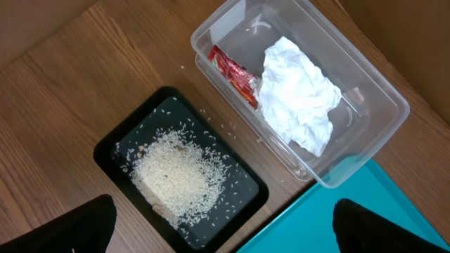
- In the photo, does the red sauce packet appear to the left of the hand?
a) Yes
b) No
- b
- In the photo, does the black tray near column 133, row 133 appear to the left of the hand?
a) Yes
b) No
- a
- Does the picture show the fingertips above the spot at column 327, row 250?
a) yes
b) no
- a
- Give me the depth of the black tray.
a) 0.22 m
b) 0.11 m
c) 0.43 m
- c
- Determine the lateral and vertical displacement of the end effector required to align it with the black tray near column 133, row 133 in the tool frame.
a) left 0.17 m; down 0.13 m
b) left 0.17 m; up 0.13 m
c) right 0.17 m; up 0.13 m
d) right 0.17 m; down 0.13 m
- a
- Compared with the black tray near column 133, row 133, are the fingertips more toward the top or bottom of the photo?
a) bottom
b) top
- a
